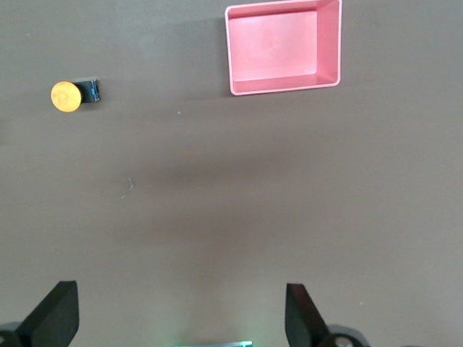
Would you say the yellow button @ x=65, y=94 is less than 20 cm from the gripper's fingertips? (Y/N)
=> N
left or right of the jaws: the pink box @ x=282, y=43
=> Aligning the TCP with the pink box @ x=282, y=43 requires a shift to the right.
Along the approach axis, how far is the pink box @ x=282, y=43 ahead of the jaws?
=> For the fingertips to be even with the pink box @ x=282, y=43, the arm must advance 370 mm.
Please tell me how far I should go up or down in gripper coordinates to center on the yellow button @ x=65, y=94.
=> The gripper's vertical error to the yellow button @ x=65, y=94, expressed in its own frame, is 114 mm up.
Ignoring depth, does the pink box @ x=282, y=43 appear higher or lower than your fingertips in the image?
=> The pink box @ x=282, y=43 is higher in the image.
